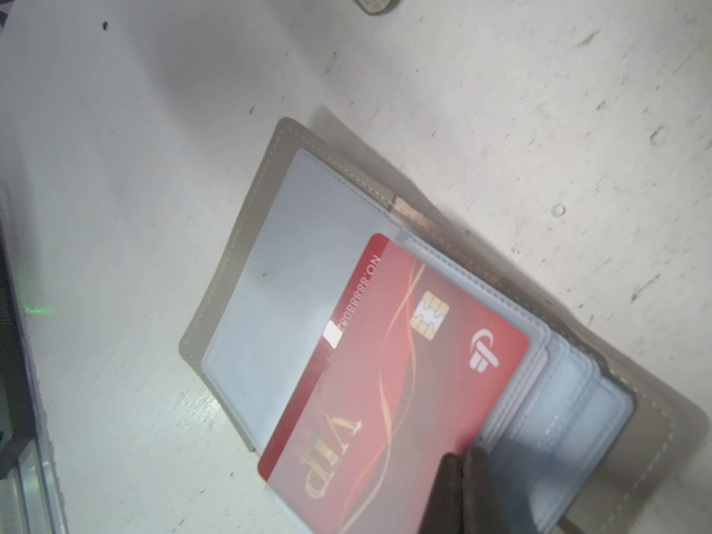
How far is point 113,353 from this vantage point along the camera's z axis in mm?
236

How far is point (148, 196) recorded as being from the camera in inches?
9.12

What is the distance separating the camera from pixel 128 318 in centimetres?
22.9

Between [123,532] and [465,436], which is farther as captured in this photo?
[123,532]

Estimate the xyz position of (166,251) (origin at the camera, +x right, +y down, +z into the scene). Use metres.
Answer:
(-0.092, -0.007, 0.213)

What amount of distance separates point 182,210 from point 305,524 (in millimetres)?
152

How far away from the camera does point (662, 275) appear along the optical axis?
0.069m

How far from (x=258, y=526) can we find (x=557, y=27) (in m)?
0.194

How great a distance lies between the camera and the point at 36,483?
27.7 centimetres

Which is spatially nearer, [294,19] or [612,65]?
[612,65]

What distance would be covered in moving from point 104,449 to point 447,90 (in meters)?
0.246

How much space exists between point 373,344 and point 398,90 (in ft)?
0.274

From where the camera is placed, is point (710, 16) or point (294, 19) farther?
point (294, 19)

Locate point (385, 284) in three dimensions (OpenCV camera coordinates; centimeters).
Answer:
(1.0, 0.5, 10.8)

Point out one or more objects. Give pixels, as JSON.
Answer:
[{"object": "clear sleeves", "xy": [557, 414]}]

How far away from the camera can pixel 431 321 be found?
0.098 m

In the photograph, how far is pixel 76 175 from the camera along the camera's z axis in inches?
11.59

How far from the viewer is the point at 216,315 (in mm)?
166
